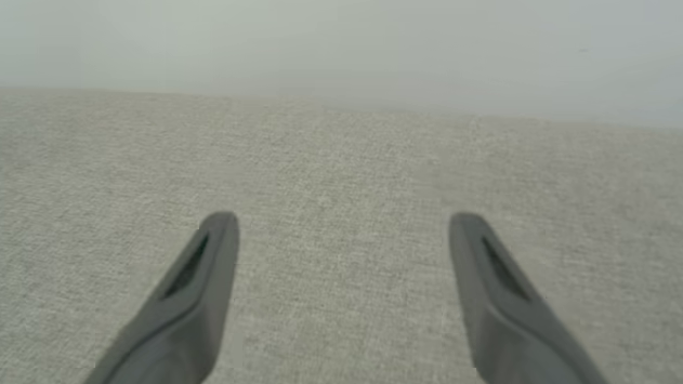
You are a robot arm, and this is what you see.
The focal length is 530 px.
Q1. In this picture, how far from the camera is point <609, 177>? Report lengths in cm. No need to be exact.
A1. about 25 centimeters

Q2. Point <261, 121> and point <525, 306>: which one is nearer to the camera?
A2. point <525, 306>

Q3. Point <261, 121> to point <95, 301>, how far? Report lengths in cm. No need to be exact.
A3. about 16 centimeters

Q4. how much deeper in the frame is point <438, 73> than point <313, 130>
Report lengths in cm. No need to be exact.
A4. about 17 centimeters

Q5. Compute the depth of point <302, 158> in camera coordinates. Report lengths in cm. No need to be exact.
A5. about 28 centimeters

